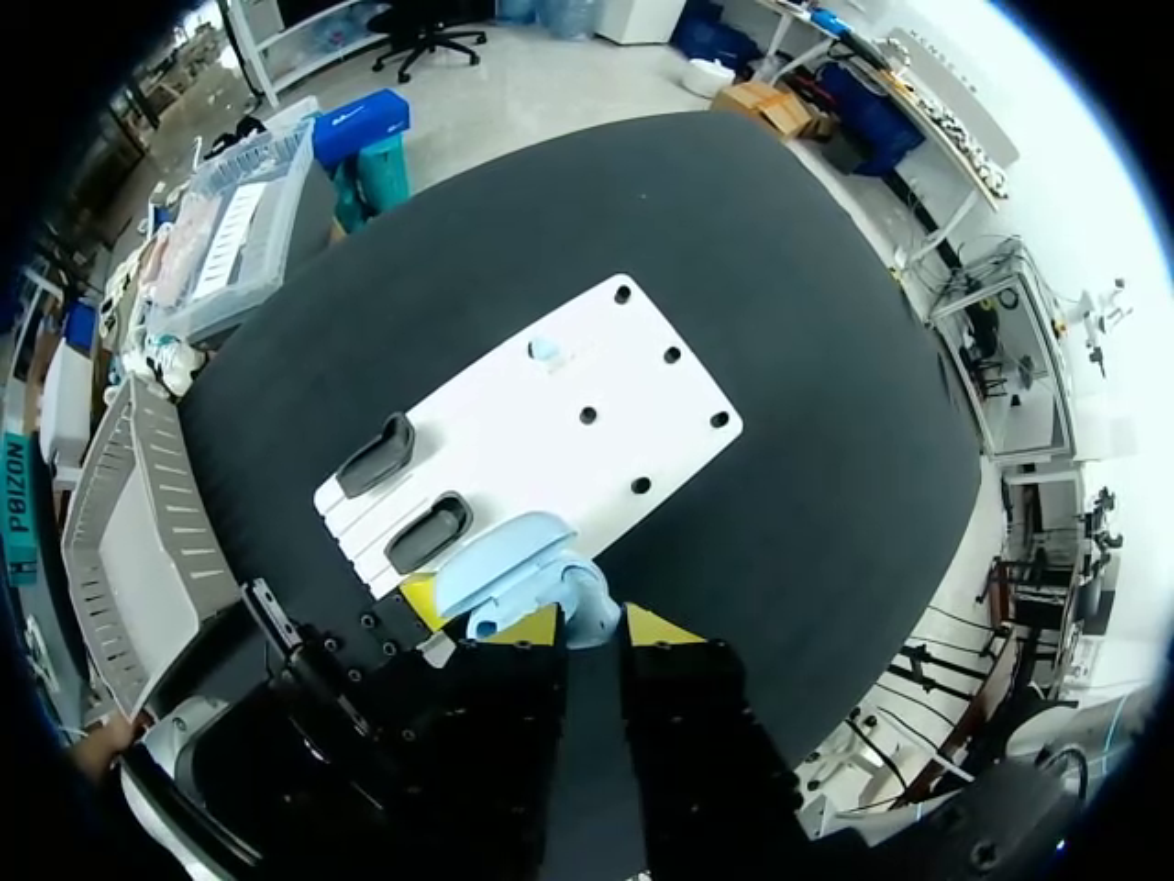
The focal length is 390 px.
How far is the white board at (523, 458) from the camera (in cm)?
27.3
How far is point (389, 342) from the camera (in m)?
0.257
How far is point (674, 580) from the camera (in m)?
0.276
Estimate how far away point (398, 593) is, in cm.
11.0
